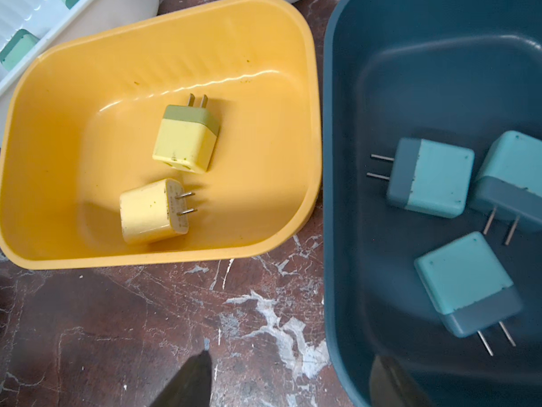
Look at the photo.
The distance separating the yellow plastic tub at (241, 79) from the fingertips is 22.7cm.
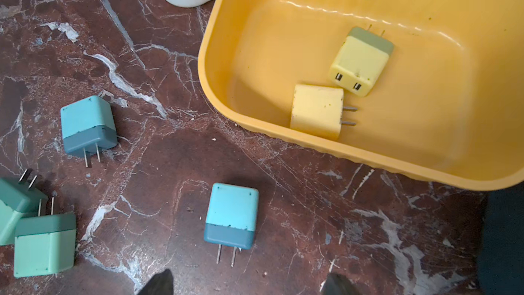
The distance separating the navy bin at (516, 245) from the fingertips is 18.9cm.
